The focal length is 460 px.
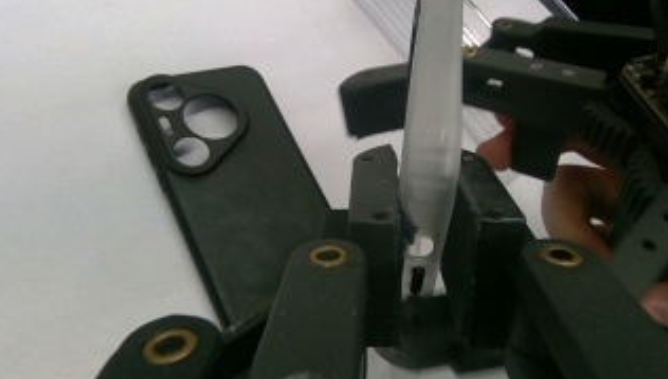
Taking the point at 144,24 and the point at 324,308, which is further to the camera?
the point at 144,24

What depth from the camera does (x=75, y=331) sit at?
198 mm

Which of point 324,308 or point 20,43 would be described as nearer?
point 324,308

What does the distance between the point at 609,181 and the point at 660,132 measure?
5.4 cm

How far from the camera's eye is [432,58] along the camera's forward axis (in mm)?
88

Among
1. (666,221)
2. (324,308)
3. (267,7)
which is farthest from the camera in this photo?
(267,7)

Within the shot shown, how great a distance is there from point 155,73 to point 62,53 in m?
0.05

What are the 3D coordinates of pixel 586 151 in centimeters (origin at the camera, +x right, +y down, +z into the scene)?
(9.4, -1.4, 16.4)

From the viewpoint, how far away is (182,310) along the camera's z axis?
21.6 centimetres

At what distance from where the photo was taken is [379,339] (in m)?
0.08

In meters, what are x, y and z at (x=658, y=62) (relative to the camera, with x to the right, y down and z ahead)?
(0.099, -0.039, 0.131)

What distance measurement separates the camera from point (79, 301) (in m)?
0.20

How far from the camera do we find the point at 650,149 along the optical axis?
122 millimetres

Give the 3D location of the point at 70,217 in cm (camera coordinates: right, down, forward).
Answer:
(-11.9, 1.2, 21.8)

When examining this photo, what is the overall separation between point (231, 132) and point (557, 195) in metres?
0.17

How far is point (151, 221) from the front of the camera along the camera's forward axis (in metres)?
0.23

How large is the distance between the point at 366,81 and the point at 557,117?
6.5 centimetres

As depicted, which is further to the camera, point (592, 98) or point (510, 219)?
point (592, 98)

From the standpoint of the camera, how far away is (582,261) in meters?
0.07

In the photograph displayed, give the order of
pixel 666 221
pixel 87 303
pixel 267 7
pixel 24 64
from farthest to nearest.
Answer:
pixel 267 7 > pixel 24 64 > pixel 87 303 > pixel 666 221

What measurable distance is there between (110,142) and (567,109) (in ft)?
0.70

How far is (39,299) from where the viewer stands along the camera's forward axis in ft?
0.65

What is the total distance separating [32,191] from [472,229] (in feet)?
0.70
